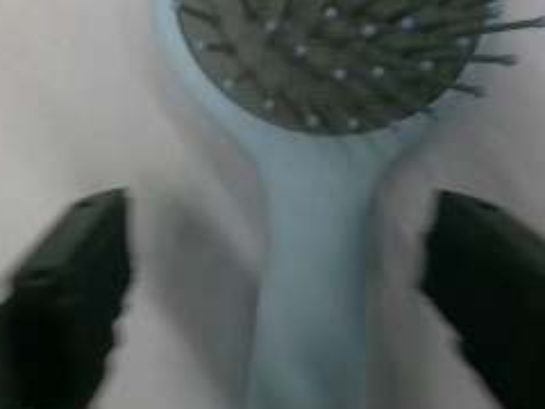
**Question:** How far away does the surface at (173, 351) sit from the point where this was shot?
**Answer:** 117 mm

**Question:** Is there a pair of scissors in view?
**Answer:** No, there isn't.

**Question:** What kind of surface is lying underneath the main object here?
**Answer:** A plain, pale whitish surface.

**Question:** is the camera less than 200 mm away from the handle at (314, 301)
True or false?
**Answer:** true

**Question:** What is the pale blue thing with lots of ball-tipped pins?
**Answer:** A hairbrush.

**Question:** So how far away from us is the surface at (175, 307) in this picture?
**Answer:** 116 mm

